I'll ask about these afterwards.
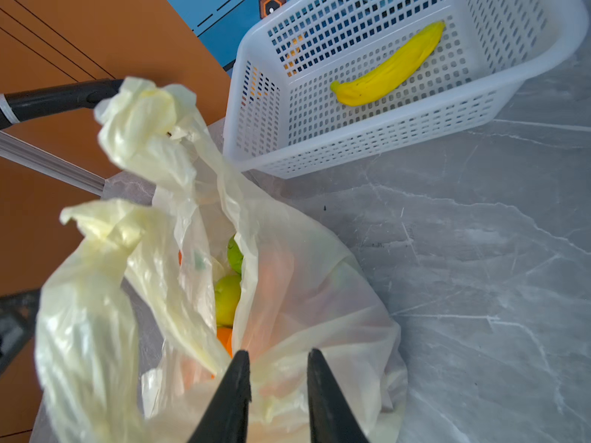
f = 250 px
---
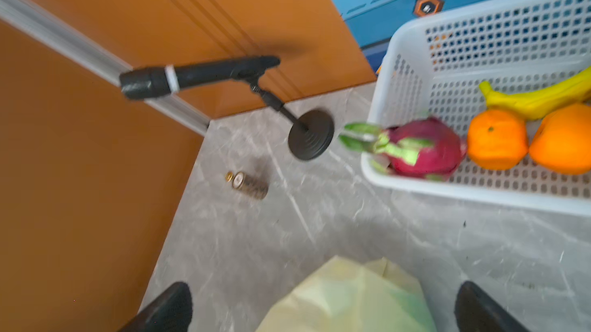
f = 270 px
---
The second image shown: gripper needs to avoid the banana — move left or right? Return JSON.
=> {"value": "left"}
